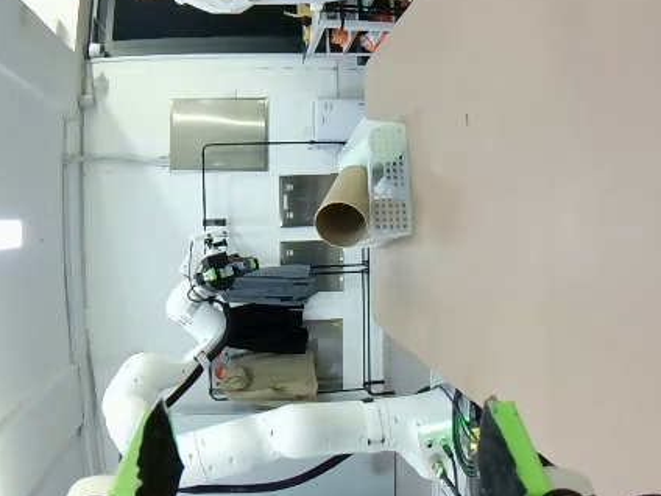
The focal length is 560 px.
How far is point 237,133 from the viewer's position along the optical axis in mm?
4315

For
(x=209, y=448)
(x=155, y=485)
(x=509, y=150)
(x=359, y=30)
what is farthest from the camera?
(x=359, y=30)

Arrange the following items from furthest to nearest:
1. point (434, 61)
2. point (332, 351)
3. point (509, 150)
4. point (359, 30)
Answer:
1. point (332, 351)
2. point (359, 30)
3. point (434, 61)
4. point (509, 150)

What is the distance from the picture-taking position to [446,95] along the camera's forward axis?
2.463 ft

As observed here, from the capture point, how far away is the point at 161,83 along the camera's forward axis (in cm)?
419.8

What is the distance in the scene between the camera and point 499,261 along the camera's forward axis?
61.5 cm

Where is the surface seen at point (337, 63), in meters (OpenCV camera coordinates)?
(0.060, -1.495, 4.415)

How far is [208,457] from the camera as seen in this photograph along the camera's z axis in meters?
0.988

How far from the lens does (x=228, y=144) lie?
14.125 feet

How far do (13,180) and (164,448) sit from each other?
3449 mm

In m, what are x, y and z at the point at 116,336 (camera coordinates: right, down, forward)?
(-1.702, 0.701, 4.241)

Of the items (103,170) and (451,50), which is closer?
(451,50)

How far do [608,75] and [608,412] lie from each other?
26.8 centimetres

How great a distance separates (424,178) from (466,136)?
184mm

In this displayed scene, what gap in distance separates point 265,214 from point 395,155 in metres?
3.471

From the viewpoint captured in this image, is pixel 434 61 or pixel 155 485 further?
pixel 434 61

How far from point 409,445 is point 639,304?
2.613 feet

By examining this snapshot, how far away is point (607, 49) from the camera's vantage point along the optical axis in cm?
38.9

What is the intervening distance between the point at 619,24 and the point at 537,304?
27.8 cm

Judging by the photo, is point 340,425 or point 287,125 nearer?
point 340,425

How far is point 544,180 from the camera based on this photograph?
0.507 metres

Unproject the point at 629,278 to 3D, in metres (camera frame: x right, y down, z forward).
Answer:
(0.225, 0.023, 0.386)

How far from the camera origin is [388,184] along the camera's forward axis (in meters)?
0.971
